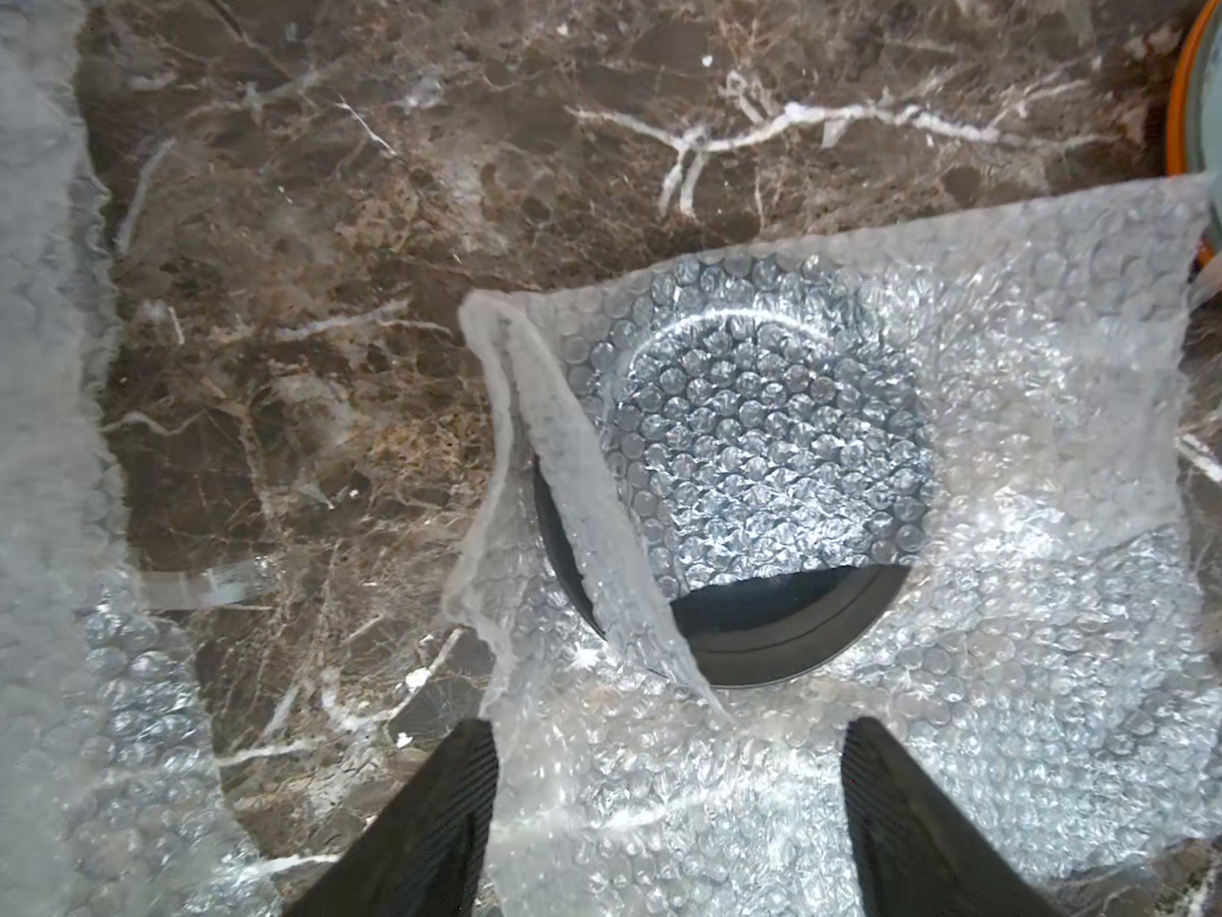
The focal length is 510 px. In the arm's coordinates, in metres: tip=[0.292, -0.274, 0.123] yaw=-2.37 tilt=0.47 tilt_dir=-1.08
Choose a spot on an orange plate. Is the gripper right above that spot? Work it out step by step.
Orange plate: at (1176, 119)
Where the gripper would land: (626, 587)
Offset right in the image: about 0.218 m
Offset up in the image: about 0.173 m
Image right, in the arm's axes = (cos(yaw), sin(yaw)) = (cos(-2.37), sin(-2.37)) = (-0.717, -0.697)
Image up, in the arm's axes = (-sin(yaw), cos(yaw)) = (0.697, -0.717)
Move = offset right * image right + offset up * image up = 0.218 * (-0.717, -0.697) + 0.173 * (0.697, -0.717) = (-0.036, -0.276) m
Target = tip + move = (0.292, -0.274) + (-0.036, -0.276) = (0.256, -0.550) m
Length of the move = sqrt((-0.036)^2 + (-0.276)^2) = 0.278 m
Lined up (within 0.02 m)? 0.278 >= 0.02, so no
